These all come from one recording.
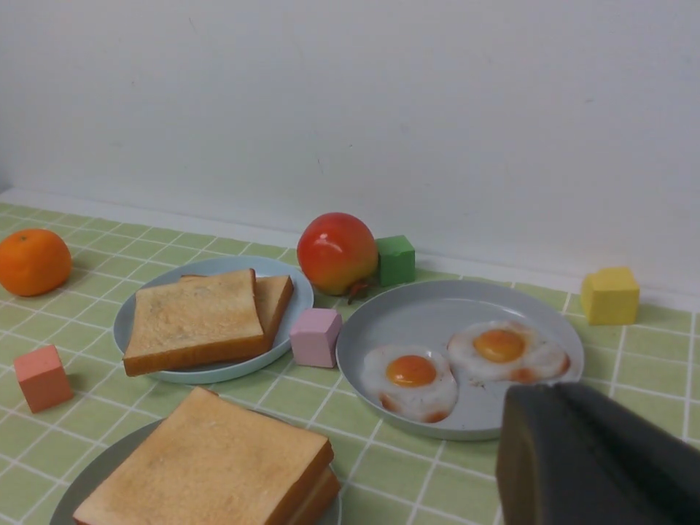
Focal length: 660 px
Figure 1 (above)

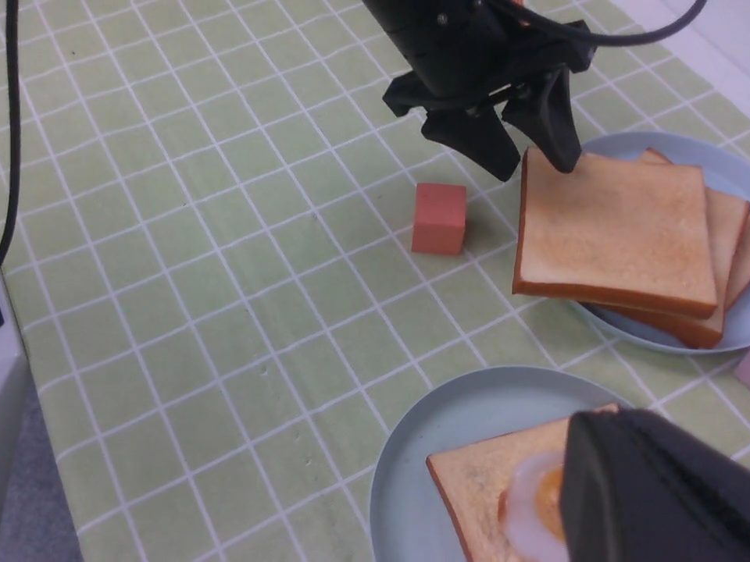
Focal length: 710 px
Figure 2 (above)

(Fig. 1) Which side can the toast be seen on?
left

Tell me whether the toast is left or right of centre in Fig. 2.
right

